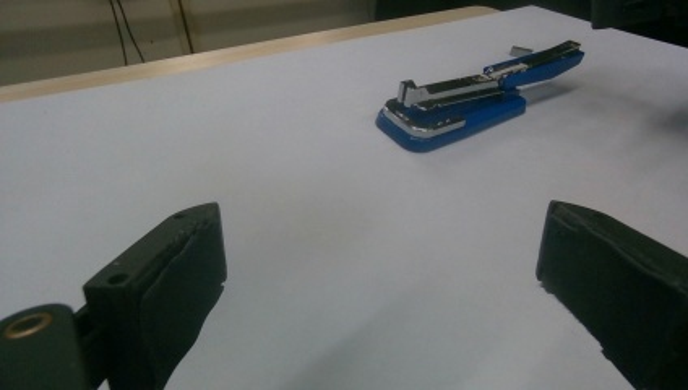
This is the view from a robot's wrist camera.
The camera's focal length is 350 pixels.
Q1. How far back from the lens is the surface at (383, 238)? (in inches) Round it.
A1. around 8 inches

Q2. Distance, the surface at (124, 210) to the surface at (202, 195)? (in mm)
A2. around 44 millimeters

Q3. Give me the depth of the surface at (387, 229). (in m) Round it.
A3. around 0.20 meters

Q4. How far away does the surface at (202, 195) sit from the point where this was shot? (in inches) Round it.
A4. around 9 inches

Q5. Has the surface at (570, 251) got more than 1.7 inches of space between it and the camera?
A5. yes

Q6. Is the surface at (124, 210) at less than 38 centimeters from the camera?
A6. yes

